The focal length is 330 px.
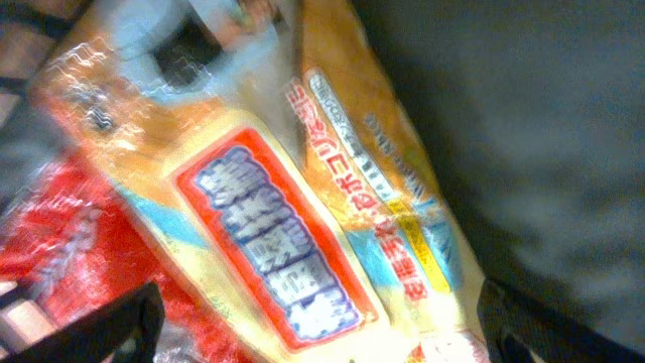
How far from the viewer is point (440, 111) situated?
116 millimetres

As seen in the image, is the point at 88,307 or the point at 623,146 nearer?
the point at 623,146

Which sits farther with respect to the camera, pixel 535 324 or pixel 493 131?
pixel 493 131

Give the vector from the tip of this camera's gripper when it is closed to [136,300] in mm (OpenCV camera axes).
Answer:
(-47, -4, -13)

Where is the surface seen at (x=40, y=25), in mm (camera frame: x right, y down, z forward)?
(-112, -62, 128)

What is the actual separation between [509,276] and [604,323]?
3.8cm

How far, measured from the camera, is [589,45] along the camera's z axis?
0.099 m

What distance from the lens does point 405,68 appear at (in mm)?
114

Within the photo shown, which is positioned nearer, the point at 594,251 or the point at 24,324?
the point at 594,251

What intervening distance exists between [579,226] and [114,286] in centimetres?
19.5

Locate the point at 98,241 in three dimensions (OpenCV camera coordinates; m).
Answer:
(-0.106, 0.028, 0.152)

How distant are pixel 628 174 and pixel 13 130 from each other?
266mm

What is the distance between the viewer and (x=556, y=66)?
0.103 metres

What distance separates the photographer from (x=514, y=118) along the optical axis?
0.110 metres

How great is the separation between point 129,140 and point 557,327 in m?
0.143

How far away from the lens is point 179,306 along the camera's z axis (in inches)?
5.99

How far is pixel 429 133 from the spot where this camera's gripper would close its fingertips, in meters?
0.069

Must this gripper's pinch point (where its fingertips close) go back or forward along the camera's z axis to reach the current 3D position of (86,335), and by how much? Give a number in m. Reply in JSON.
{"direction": "back", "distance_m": 0.030}

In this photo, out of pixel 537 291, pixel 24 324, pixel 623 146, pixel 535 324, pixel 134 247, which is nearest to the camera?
pixel 535 324

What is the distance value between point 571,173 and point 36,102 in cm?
22.6

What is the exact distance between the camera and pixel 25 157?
6.87 inches

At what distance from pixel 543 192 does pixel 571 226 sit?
0.054ft

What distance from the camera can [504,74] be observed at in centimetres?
10.7

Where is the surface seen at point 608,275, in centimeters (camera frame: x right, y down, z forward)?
(10.3, 3.4, 11.8)

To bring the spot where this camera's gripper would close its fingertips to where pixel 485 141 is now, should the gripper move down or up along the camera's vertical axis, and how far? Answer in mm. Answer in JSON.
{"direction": "up", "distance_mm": 48}

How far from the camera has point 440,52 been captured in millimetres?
110

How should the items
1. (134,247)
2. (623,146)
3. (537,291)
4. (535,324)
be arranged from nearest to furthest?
(535,324) < (623,146) < (537,291) < (134,247)
